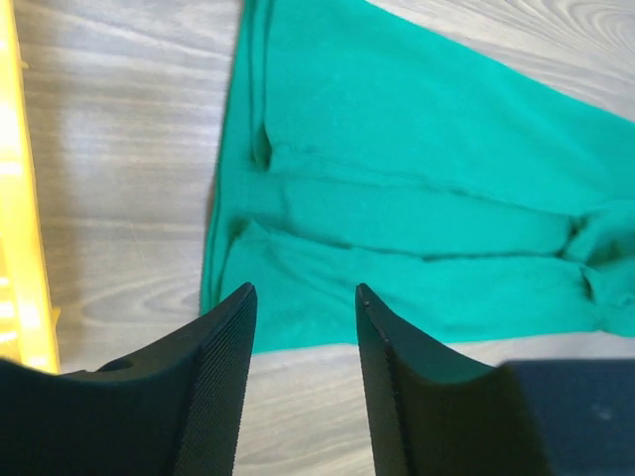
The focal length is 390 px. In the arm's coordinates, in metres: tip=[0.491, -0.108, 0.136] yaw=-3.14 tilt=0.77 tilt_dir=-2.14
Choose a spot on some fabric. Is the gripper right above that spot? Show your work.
Fabric: pixel (393, 161)
Spot straight below the gripper: (225, 226)
Error right in the image ≈ 0.132 m
Error up in the image ≈ 0.037 m
Image right, in the arm's axes = (cos(yaw), sin(yaw)) = (cos(-3.14), sin(-3.14)) = (-1.000, -0.002)
Image up, in the arm's axes = (-sin(yaw), cos(yaw)) = (0.002, -1.000)
Move = error right · image right + error up · image up = 0.132 · (-1.000, -0.002) + 0.037 · (0.002, -1.000) = (-0.132, -0.037) m
Goal = tip + move = (0.491, -0.108) + (-0.132, -0.037) = (0.359, -0.145) m
Length of the move = √((-0.132)² + (-0.037)²) = 0.137 m
Lined up (within 0.02 m)? 0.137 ≥ 0.02, so no
